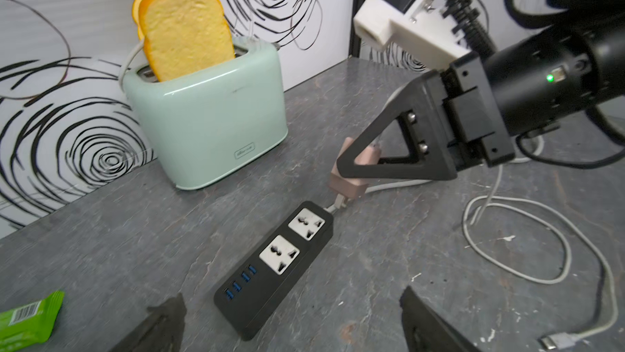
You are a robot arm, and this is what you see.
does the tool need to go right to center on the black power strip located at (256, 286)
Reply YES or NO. NO.
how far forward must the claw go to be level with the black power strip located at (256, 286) About 101mm along the axis.
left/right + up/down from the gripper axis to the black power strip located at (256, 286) Move 34mm left and 114mm down.
